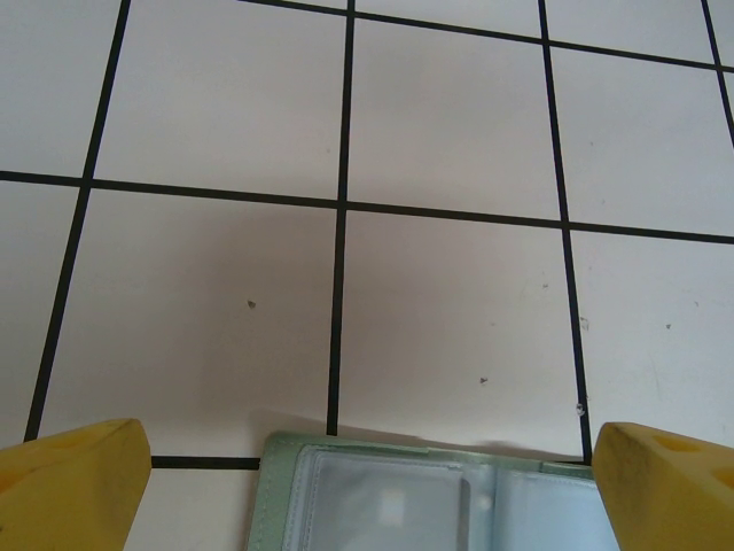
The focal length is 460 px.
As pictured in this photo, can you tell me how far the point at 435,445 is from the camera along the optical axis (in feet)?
0.549

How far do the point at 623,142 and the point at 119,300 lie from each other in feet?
0.766

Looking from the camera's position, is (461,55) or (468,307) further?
(461,55)

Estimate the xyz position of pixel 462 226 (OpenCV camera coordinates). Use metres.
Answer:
(0.042, -0.022, 0.193)

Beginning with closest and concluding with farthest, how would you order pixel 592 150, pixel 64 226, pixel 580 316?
pixel 64 226
pixel 580 316
pixel 592 150

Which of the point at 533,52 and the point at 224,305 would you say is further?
the point at 533,52

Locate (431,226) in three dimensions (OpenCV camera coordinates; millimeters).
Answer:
(28, -22, 191)

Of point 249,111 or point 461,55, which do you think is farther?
point 461,55

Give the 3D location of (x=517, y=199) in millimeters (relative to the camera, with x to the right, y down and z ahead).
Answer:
(68, -35, 201)

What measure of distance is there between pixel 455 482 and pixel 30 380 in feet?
0.501

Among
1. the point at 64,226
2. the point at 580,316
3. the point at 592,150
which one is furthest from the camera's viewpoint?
the point at 592,150

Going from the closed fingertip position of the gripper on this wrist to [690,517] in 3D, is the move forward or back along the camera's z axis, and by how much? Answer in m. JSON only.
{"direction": "back", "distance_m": 0.024}

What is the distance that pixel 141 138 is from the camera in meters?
0.182

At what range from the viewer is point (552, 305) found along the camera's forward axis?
189 mm

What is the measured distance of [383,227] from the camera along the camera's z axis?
188mm

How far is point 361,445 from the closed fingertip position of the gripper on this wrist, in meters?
0.074

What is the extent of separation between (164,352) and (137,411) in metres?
0.021

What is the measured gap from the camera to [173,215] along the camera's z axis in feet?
0.577

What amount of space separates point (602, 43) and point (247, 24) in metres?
0.180

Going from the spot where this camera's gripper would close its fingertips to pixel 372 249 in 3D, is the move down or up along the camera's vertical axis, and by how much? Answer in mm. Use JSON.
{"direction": "up", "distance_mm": 46}

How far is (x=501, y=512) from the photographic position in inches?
6.44

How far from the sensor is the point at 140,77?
7.47 inches

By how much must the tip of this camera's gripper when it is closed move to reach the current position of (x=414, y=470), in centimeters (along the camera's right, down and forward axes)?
(1.7, 3.5, 7.0)

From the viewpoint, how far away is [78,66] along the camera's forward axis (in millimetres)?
187

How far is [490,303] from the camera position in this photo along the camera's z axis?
186 mm

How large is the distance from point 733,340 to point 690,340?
0.069 ft

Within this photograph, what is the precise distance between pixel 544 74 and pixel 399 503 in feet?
0.676
